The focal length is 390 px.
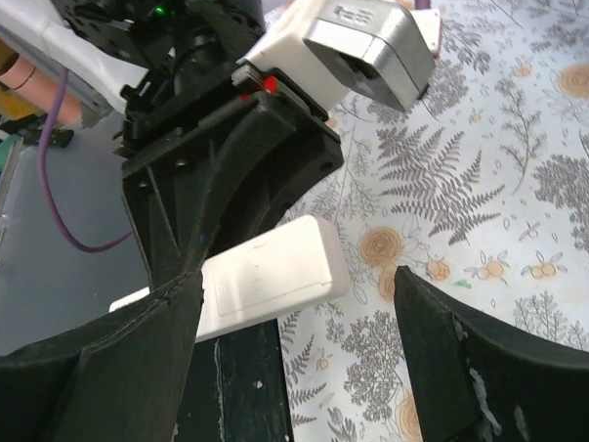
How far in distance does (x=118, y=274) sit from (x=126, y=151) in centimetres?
34.9

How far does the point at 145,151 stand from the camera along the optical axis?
0.643 ft

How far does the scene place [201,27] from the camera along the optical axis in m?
0.208

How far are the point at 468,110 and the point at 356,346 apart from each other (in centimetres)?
25.4

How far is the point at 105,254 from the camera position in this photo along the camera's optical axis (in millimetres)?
533

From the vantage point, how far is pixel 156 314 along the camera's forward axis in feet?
0.334

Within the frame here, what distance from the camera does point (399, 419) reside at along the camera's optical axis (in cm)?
28.3

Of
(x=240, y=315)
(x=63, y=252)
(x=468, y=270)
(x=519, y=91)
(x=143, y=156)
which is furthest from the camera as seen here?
(x=63, y=252)

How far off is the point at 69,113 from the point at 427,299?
32.94 inches

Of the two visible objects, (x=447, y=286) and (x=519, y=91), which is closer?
(x=447, y=286)

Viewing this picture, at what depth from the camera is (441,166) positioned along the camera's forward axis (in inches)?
14.33

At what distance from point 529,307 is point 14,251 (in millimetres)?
748

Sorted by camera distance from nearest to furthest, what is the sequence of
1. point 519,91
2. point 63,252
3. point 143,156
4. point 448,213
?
point 143,156, point 448,213, point 519,91, point 63,252

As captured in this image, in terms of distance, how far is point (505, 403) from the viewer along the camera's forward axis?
67 mm

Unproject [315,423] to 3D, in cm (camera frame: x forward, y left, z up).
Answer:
(30.7, -1.8, -16.5)

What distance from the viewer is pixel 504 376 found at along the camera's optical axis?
68mm

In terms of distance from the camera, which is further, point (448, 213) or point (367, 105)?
point (367, 105)

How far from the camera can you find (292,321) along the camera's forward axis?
359mm

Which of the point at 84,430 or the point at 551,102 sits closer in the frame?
the point at 84,430

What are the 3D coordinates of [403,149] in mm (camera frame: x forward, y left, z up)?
(391, -112, 73)

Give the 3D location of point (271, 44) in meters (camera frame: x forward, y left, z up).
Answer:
(0.161, 0.010, 0.073)

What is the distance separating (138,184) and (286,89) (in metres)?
0.093

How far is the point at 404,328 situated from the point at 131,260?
0.448 metres
